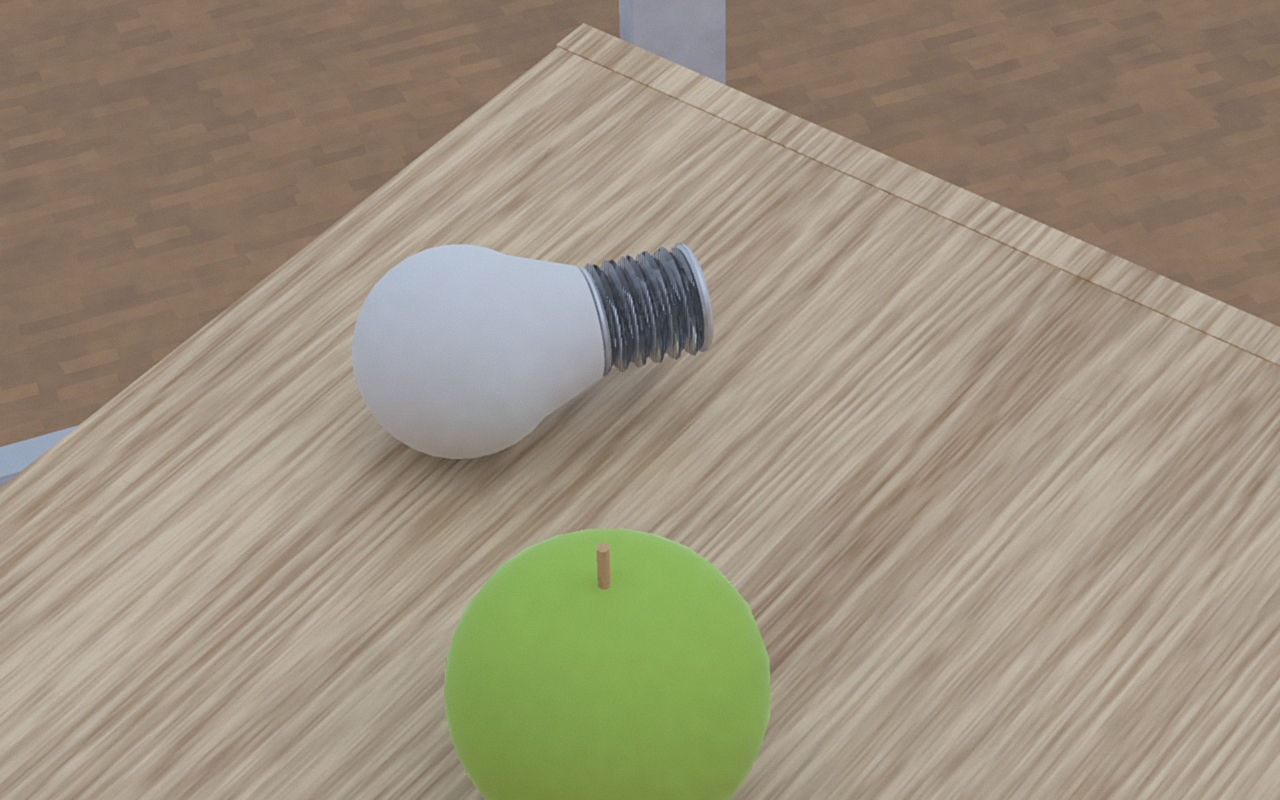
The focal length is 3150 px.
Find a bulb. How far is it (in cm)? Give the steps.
Pixel: (514, 339)
Edge pixels: (352, 352), (707, 350)
Size in pixels = √((707 − 352)² + (352 − 350)²) = 355 px
True size ≈ 8.1 cm
Distance = focal length × true size / size in pixels = 3150 × 8.1 / 355 = 71.9 cm
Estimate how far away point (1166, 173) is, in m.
3.11
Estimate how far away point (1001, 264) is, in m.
0.75
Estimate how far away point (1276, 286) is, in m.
2.99
